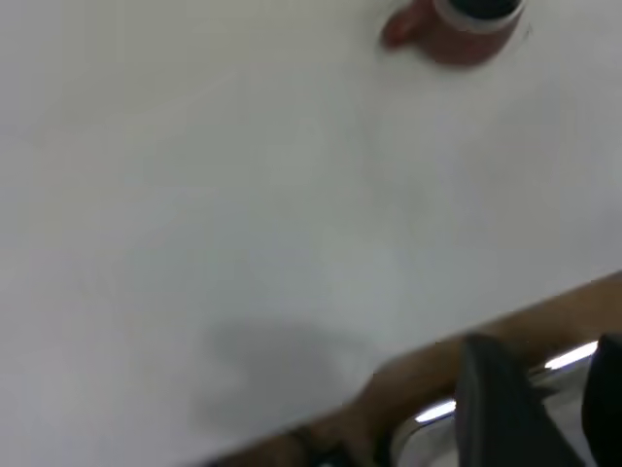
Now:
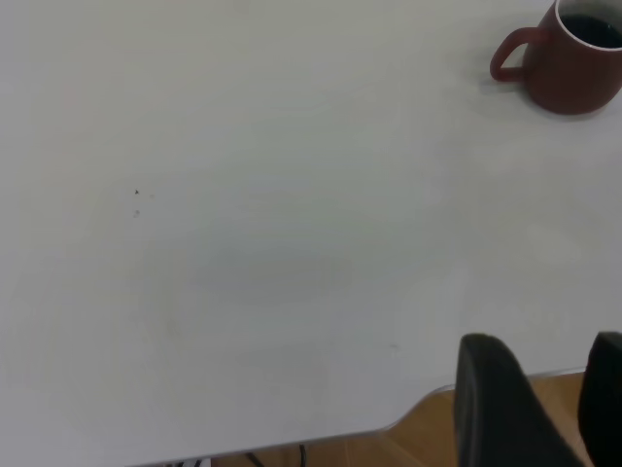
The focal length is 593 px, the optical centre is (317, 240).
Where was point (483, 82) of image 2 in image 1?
[380, 43]
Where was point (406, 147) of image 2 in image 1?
[318, 139]
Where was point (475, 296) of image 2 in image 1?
[407, 277]
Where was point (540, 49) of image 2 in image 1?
[427, 18]
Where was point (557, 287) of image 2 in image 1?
[475, 251]
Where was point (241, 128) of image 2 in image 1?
[153, 158]
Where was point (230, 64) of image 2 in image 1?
[119, 84]
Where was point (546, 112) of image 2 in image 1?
[444, 66]
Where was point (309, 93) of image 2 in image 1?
[209, 100]
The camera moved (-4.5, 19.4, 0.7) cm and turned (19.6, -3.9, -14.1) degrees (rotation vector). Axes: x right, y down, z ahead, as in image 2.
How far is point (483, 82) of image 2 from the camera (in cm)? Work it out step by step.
Same point in image 1: (380, 43)
Lens distortion: small
With the camera's turn undone = (380, 43) rotated by (-19.6, 3.9, 14.1) degrees = (437, 275)
Disparity in y = 275 − 82 = 193 px
Pixels from centre = 275 − 240 = 35 px
Depth = (focal length × move down − pixels from centre × move ahead) / disparity = (593 × 19.4 − 35 × 0.7) / 193 = (11504.2 − 24.5) / 193 = 11479.7 / 193 = 59.5 cm
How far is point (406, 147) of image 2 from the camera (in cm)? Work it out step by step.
Same point in image 1: (318, 139)
Lens distortion: small
With the camera's turn undone = (318, 139) rotated by (-19.6, 3.9, 14.1) degrees = (358, 350)
Disparity in y = 350 − 147 = 203 px
Pixels from centre = 350 − 240 = 110 px
Depth = (focal length × move down − pixels from centre × move ahead) / disparity = (593 × 19.4 − 110 × 0.7) / 203 = (11504.2 − 77) / 203 = 11427.2 / 203 = 56.3 cm
